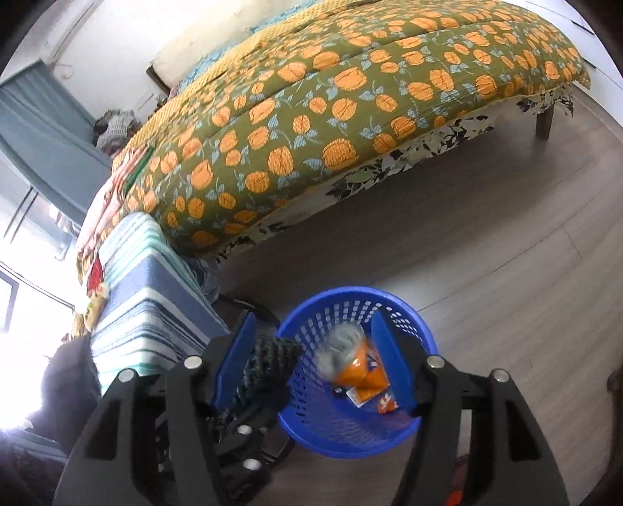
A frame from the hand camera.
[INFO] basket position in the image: [409, 311]
